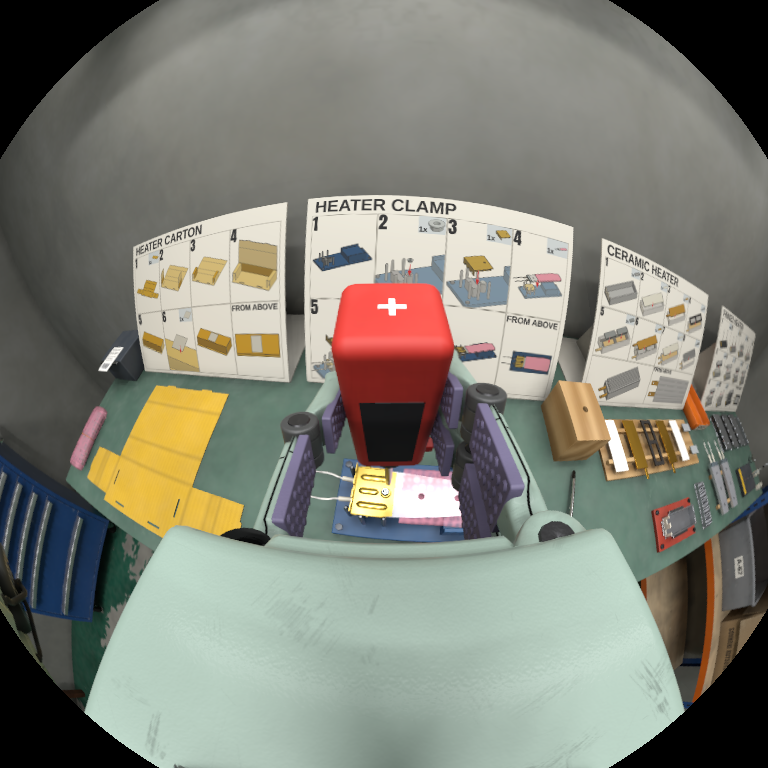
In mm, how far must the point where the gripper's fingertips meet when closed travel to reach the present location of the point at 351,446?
261

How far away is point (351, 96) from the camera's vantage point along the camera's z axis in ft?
0.741

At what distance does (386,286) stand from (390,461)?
0.100 meters

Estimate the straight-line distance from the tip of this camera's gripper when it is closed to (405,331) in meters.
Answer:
0.052

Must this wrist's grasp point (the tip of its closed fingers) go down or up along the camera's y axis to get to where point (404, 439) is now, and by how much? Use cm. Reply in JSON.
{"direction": "down", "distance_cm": 1.9}

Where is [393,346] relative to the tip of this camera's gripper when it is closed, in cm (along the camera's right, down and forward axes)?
(0.0, -2.0, -4.7)

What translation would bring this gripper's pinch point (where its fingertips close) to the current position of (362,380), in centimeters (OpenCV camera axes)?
(-1.1, -1.0, -3.7)

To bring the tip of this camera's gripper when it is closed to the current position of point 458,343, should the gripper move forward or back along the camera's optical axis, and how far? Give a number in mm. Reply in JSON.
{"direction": "forward", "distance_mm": 264}

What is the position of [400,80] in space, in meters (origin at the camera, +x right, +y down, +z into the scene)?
(0.023, -0.430, 0.201)

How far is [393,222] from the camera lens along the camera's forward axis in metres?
0.338

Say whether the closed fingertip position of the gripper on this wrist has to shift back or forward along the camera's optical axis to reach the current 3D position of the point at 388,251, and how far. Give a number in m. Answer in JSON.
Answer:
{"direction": "forward", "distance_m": 0.225}

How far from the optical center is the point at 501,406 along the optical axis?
3.33 inches

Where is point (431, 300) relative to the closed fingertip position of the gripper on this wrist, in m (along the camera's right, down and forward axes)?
(0.015, -0.040, -0.034)

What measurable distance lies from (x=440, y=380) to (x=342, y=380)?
0.035m

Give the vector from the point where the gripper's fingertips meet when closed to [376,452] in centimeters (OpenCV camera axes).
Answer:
(-0.7, 2.9, 1.4)

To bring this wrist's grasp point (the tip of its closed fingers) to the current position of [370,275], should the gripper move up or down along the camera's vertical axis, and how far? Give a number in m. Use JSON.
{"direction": "up", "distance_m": 0.167}

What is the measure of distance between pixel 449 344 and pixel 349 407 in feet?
0.159

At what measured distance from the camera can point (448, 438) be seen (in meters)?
0.109

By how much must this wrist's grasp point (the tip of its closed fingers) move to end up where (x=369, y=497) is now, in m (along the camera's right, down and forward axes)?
(-0.020, 0.121, 0.158)

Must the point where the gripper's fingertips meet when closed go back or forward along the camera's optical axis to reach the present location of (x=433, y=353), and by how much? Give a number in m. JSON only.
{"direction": "back", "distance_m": 0.046}
